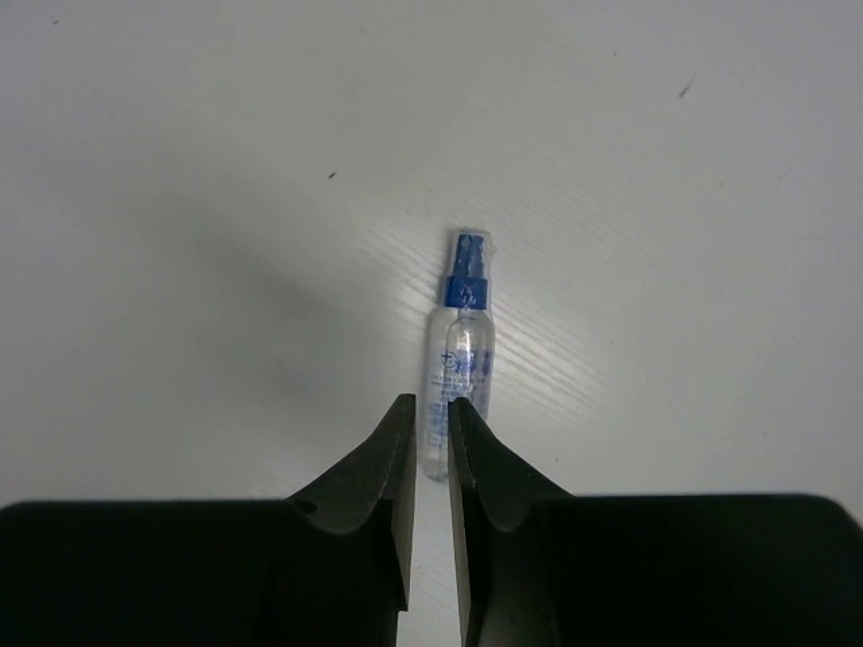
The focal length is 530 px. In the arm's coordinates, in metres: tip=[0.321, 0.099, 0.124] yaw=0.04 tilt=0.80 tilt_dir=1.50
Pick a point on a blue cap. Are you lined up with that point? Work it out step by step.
Blue cap: pixel (465, 293)
Where the gripper would land, going straight down: (405, 354)
Error right in the image ≈ 0.029 m
Error up in the image ≈ 0.033 m
Image right, in the arm's axes = (cos(yaw), sin(yaw)) = (cos(0.04), sin(0.04)) = (0.999, 0.040)
Image up, in the arm's axes = (-sin(yaw), cos(yaw)) = (-0.040, 0.999)
Move = error right × image right + error up × image up = 0.029 × (0.999, 0.040) + 0.033 × (-0.040, 0.999) = (0.028, 0.034) m
New position = tip + move = (0.321, 0.099) + (0.028, 0.034) = (0.349, 0.133) m
Distance to move = √(0.028² + 0.034²) = 0.044 m
Lined up (within 0.02 m)? 0.044 ≥ 0.02, so no
